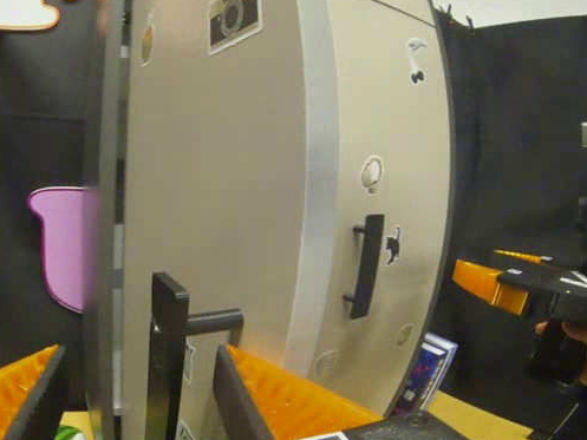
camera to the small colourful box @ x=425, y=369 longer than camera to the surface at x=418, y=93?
Yes.
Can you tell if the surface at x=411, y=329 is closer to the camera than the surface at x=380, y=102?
No.
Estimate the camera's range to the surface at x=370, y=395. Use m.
0.583 m.
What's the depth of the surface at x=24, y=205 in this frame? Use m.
0.511 m.
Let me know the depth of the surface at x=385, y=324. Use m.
0.541 m.
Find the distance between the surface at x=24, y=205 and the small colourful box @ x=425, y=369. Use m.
0.822 m.
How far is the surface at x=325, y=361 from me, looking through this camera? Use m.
0.492 m.
